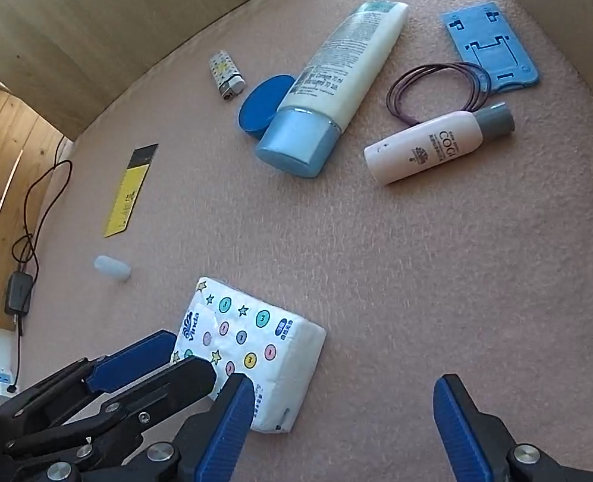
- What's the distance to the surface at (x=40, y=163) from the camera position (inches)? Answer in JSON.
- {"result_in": 24.3}
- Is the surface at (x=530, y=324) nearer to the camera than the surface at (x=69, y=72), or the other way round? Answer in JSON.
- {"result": "surface at (x=530, y=324)"}
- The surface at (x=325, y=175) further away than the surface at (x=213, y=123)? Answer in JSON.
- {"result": false}
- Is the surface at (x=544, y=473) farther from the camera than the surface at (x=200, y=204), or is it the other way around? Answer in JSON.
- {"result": "surface at (x=200, y=204)"}
